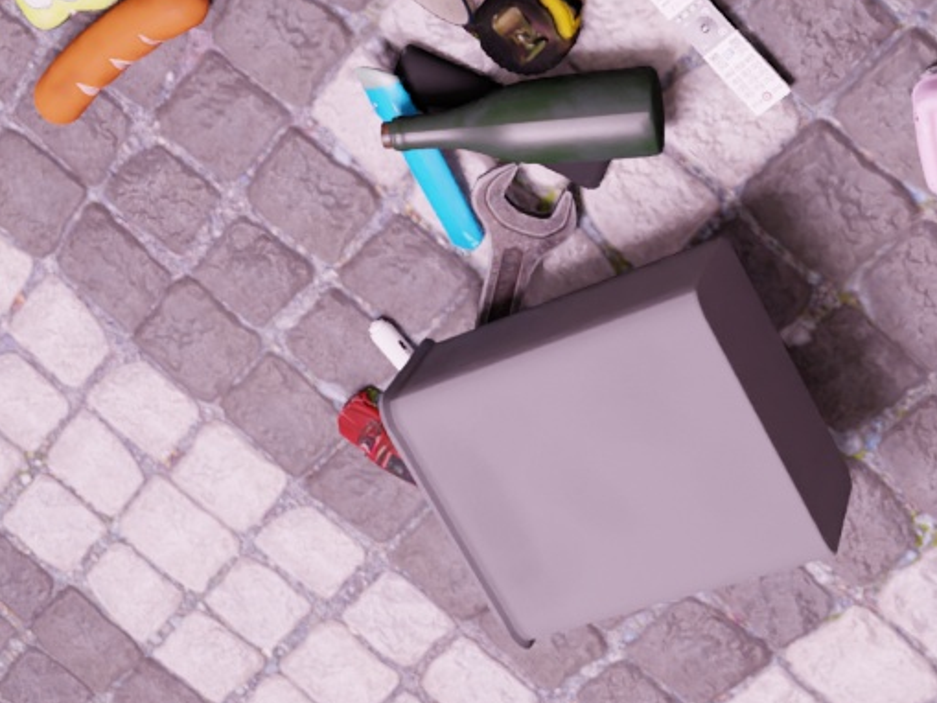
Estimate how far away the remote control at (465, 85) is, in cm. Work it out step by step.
Edge pixels: (390, 62), (608, 169)
True size across the line of sight ≈ 15.4 cm
Apparent size = √((608 - 390)² + (169 - 62)²) = 243 px
Focal length ≈ 1690 px
Distance from the camera = focal length · true size / apparent size = 1690 · 15.4 / 243 = 107.1 cm
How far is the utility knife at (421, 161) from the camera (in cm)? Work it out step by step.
Edge pixels: (371, 67), (476, 249)
True size across the line of sight ≈ 13.6 cm
Apparent size = √((476 - 371)² + (249 - 67)²) = 210 px
Distance from the camera = focal length · true size / apparent size = 1690 · 13.6 / 210 = 109.4 cm
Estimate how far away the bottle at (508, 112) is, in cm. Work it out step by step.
Edge pixels: (382, 139), (664, 109)
True size across the line of sight ≈ 17.4 cm
Apparent size = √((664 - 382)² + (139 - 109)²) = 284 px
Distance from the camera = focal length · true size / apparent size = 1690 · 17.4 / 284 = 103.5 cm
